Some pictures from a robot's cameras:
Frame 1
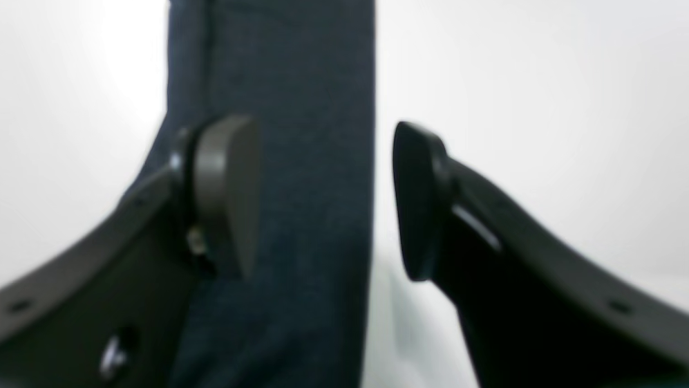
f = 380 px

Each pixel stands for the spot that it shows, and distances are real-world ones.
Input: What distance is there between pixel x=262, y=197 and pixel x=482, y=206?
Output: 11.3 centimeters
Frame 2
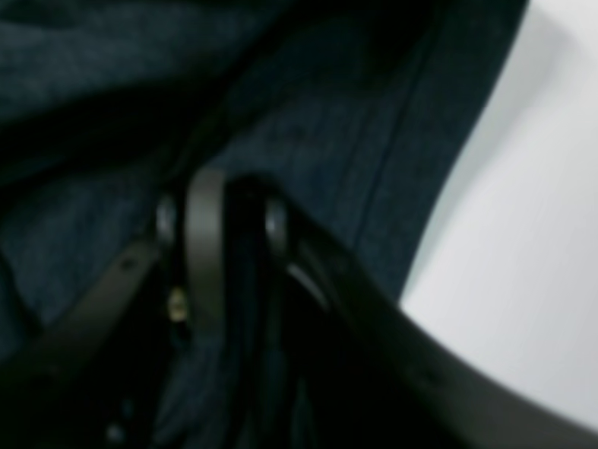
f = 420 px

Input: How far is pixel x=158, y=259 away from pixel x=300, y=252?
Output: 3.0 centimeters
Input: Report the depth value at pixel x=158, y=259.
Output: 8.4 centimeters
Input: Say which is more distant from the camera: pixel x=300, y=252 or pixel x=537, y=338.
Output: pixel x=537, y=338
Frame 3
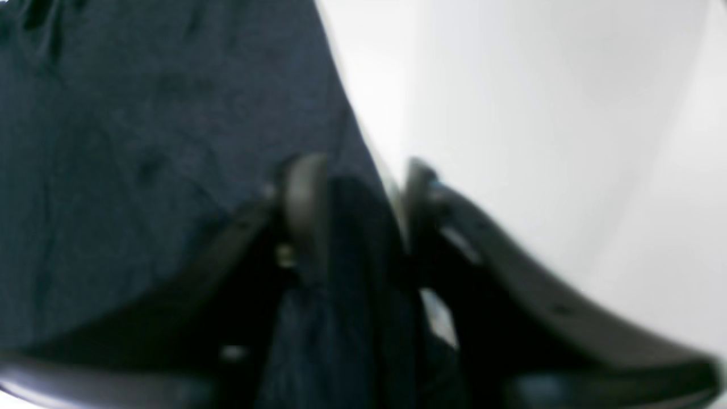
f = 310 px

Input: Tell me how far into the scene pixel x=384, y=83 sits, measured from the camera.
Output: 11.8 centimeters
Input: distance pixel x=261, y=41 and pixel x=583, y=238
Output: 13.6 centimeters
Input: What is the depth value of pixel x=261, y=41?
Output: 12.0 centimeters
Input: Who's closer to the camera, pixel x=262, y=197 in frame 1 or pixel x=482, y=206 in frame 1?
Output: pixel x=482, y=206 in frame 1
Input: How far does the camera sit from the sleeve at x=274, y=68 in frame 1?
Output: 17.6 centimeters
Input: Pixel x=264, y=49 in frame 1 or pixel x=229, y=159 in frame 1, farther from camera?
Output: pixel x=264, y=49 in frame 1
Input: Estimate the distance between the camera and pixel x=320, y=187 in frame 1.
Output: 17.0 centimeters
